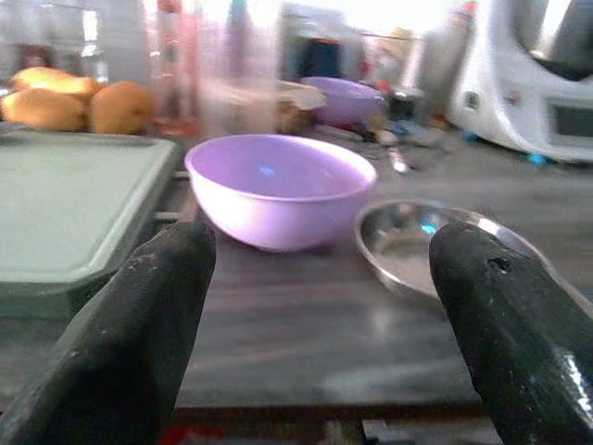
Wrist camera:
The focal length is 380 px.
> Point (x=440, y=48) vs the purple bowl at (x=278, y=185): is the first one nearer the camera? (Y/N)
N
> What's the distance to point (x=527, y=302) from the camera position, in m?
0.063
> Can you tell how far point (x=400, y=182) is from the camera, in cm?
44.1
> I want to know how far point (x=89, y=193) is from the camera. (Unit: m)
0.297
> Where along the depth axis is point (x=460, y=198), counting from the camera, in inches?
16.2
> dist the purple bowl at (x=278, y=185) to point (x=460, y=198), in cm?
21.3
